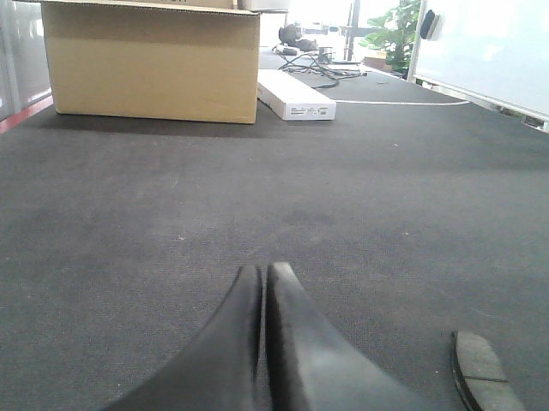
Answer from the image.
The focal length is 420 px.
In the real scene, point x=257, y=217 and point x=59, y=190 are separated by 280 millimetres, point to point.
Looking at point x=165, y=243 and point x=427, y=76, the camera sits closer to point x=165, y=243.
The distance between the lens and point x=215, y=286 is 409 millimetres.
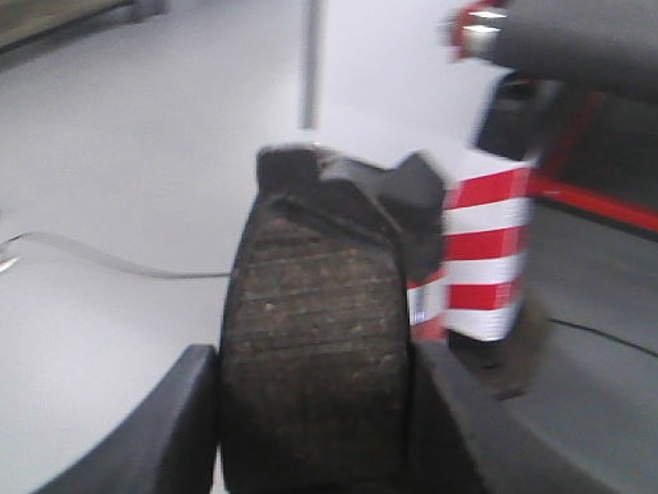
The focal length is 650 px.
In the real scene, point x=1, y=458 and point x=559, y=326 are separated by 1255 millimetres, point to point.
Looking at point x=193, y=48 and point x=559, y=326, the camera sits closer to point x=559, y=326.
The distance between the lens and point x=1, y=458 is 1269 millimetres.
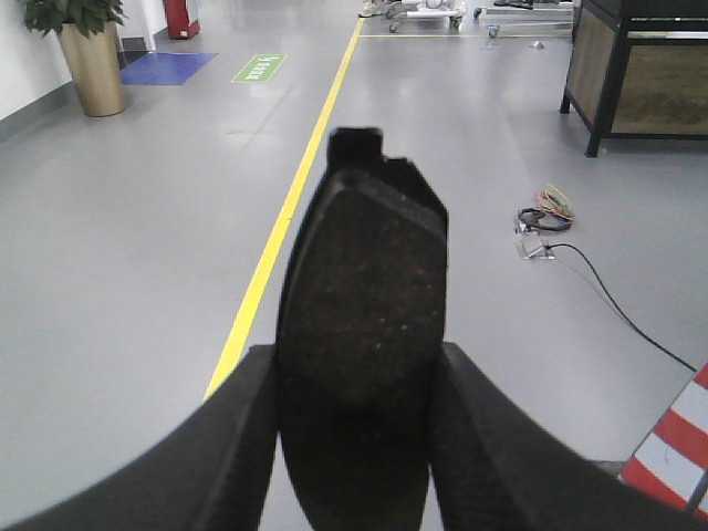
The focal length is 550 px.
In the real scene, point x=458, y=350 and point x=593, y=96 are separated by 2878 millimetres, point to point.
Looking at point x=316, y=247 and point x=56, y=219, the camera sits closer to point x=316, y=247.
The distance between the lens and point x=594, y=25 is 2712 millimetres.
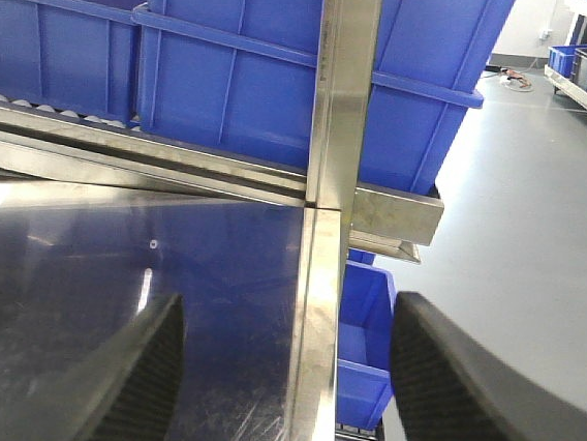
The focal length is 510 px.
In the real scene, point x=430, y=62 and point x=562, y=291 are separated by 1366 millimetres, point to point.
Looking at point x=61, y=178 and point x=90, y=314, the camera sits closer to point x=90, y=314.
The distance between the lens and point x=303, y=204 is 701 millimetres.
